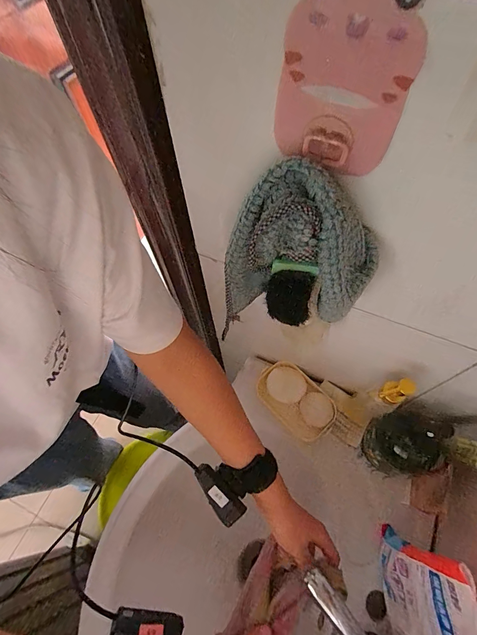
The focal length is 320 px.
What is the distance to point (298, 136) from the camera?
22.0 cm

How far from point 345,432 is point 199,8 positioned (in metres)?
0.529

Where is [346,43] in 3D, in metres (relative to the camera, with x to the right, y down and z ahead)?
(0.056, -0.142, 0.168)

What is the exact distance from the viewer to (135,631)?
326 mm

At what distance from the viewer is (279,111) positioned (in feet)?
0.698

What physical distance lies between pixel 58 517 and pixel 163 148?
51.87 inches

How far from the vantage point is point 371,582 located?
43.5 cm

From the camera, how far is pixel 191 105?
0.237 metres

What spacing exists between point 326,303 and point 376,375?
9.92 inches

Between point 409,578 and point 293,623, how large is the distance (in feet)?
0.463

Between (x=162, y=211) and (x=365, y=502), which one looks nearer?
(x=162, y=211)

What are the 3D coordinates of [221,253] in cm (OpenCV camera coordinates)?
(-2.0, -7.5, 37.9)

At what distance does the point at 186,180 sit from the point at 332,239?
0.520 feet

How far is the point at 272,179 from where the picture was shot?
0.227 metres

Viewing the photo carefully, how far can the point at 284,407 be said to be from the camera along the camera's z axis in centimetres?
53.7

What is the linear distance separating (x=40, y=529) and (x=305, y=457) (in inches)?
41.89

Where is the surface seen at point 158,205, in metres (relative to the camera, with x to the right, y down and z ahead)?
(-0.085, -0.119, 0.344)

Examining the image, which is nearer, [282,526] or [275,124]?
[275,124]

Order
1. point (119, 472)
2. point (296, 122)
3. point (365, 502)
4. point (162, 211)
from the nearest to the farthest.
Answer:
point (296, 122), point (162, 211), point (365, 502), point (119, 472)

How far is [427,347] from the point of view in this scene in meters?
0.357

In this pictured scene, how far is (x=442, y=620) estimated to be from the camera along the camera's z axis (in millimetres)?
293

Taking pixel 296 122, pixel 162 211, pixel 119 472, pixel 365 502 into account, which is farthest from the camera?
pixel 119 472

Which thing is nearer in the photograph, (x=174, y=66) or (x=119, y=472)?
(x=174, y=66)
